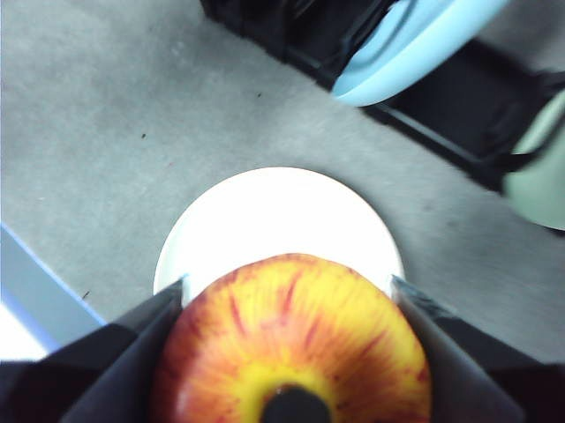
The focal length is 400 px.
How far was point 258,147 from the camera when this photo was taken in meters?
0.39

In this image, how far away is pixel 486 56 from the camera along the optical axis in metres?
0.37

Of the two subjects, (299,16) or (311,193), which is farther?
(299,16)

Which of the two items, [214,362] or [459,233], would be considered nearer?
[214,362]

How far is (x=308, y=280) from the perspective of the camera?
0.293ft

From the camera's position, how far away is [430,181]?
0.36m

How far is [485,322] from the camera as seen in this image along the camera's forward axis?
1.072 ft

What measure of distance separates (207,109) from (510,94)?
288 millimetres

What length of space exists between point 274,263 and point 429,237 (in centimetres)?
28.3

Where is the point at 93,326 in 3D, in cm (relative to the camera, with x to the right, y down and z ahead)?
(-17.4, 10.3, 35.4)

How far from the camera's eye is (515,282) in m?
0.33

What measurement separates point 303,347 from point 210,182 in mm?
314

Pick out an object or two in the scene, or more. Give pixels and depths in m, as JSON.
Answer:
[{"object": "apple", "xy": [292, 339], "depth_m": 0.082}]

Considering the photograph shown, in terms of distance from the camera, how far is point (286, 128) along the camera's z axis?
38.7 cm

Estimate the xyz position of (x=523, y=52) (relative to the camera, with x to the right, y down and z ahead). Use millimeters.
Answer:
(224, -152, 384)

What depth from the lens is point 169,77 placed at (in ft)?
1.36

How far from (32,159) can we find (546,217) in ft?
1.50

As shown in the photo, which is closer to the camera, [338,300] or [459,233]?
[338,300]
